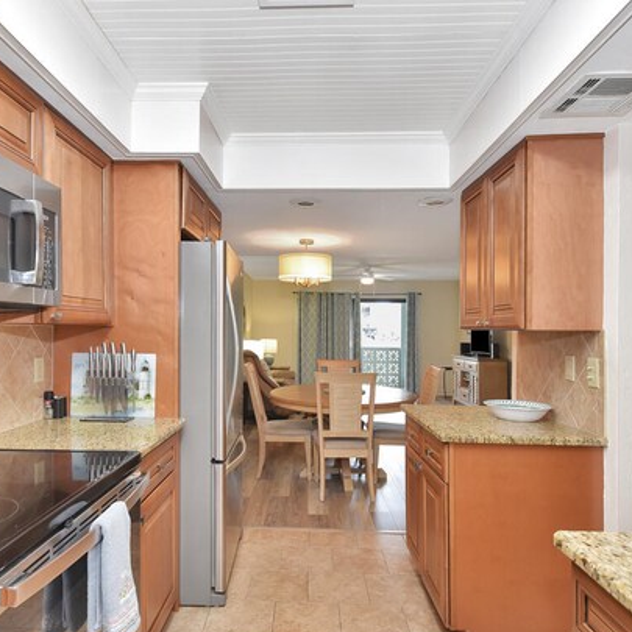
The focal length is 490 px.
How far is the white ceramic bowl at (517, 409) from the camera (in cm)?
227.0
